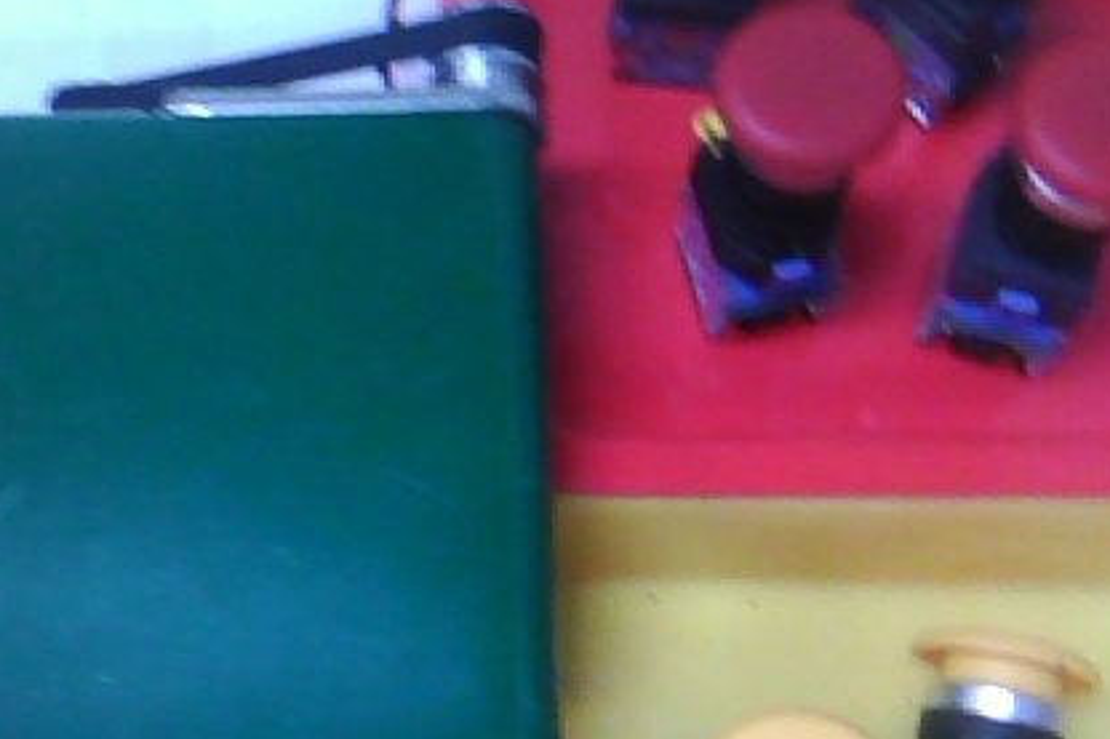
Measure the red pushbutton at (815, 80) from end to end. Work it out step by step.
Actual span ≈ 3.5 cm
Edges: (742, 154), (868, 27)
Span in the image = √((868 − 742)² + (154 − 27)²) = 179 px
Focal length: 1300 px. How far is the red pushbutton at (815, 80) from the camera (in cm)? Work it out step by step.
Depth = focal length × actual span ÷ span in the image = 1300 × 3.5 ÷ 179 = 25.4 cm
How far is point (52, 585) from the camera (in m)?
0.25
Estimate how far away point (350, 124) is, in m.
0.28
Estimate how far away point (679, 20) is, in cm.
32.4
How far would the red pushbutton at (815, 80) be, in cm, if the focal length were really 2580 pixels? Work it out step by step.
Depth = focal length × actual span ÷ span in the image = 2580 × 3.5 ÷ 179 = 50.4 cm
